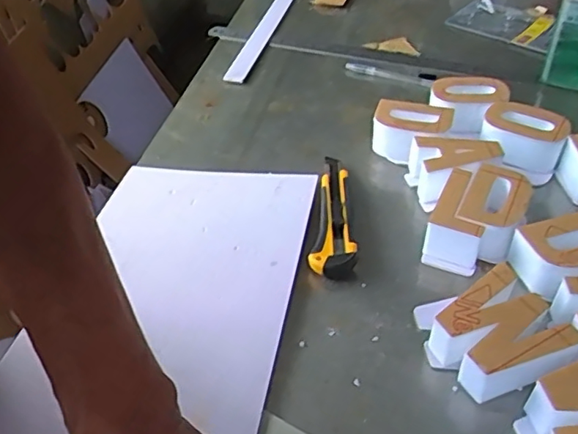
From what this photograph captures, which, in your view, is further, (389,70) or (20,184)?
(389,70)

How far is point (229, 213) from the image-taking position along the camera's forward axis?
0.582 meters

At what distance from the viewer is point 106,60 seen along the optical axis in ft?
5.627

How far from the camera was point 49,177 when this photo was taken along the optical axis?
0.967 feet

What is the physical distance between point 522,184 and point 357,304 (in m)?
0.201

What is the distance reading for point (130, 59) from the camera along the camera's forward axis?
5.744ft

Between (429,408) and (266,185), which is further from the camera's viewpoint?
(266,185)

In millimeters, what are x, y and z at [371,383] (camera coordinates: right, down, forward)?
(65, 130, 447)

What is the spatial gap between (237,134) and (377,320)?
0.311m

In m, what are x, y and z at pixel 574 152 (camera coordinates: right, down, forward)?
(0.289, -0.065, 0.578)

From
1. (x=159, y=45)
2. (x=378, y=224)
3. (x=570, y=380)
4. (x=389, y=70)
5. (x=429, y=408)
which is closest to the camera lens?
(x=570, y=380)

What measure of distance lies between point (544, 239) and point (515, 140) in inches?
6.22

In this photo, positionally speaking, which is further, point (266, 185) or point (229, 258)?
point (266, 185)

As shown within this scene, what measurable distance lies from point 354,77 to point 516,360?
1.545ft

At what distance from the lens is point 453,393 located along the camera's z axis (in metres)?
0.437

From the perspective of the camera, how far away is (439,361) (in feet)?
1.466

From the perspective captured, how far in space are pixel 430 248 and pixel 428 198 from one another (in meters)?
0.080

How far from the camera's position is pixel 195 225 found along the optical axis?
0.583 m

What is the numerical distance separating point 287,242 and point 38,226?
0.292m

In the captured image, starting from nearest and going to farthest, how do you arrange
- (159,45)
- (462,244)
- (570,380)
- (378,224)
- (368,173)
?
(570,380) < (462,244) < (378,224) < (368,173) < (159,45)

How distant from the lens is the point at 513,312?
0.429 metres

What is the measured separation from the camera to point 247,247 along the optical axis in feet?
1.785

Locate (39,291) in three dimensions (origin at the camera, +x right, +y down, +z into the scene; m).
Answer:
(-0.123, 0.037, 0.282)
